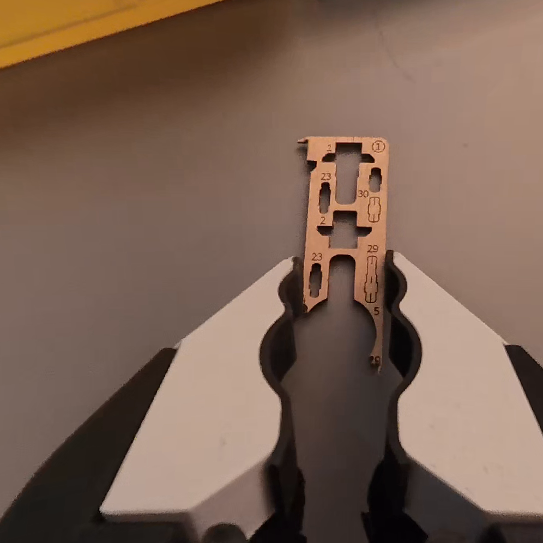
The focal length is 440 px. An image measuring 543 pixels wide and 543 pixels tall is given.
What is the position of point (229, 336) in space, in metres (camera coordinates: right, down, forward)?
(-0.008, 0.015, 0.100)

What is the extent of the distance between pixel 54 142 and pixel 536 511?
0.215 m

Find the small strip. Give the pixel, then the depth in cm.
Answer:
(348, 223), 16.0 cm

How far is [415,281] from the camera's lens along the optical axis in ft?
0.366

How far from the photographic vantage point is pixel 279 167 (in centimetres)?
17.4

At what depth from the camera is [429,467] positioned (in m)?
0.064

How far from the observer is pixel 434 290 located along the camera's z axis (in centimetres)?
10.7

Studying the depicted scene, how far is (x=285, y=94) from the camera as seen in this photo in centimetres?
18.2

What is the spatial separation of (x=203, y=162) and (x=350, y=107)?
0.204 feet

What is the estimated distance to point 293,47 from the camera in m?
0.187

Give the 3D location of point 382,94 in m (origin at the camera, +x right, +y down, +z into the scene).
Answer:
(0.045, -0.069, 0.170)

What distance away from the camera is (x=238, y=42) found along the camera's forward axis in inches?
7.68

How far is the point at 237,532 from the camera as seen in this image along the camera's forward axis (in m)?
0.060
